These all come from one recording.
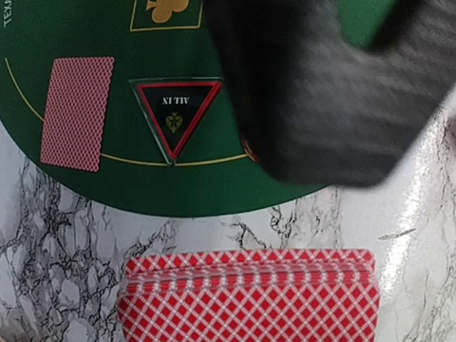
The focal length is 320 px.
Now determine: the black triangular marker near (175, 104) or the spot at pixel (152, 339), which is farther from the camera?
The black triangular marker near (175, 104)
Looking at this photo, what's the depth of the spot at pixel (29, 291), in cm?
Roughly 25.9cm
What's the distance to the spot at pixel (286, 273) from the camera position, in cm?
Roughly 6.8cm
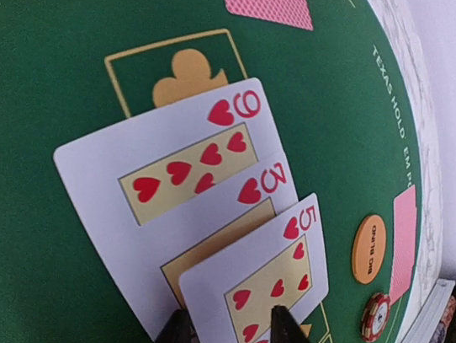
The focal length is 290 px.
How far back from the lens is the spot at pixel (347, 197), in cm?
Roughly 16.4cm
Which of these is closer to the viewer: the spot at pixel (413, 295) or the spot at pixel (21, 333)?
The spot at pixel (21, 333)
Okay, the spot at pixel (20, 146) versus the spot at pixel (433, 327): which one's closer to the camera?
The spot at pixel (20, 146)
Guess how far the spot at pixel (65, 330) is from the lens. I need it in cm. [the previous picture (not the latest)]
Roughly 25.3cm
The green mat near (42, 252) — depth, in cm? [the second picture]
Roughly 7.1cm
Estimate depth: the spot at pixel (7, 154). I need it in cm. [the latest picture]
Roughly 6.6cm
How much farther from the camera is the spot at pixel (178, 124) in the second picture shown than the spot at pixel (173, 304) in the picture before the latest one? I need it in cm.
3.2cm
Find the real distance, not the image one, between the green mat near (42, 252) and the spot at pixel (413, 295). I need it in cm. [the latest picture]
Roughly 37.0cm
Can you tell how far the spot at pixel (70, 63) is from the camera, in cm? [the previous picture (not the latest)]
Roughly 23.3cm
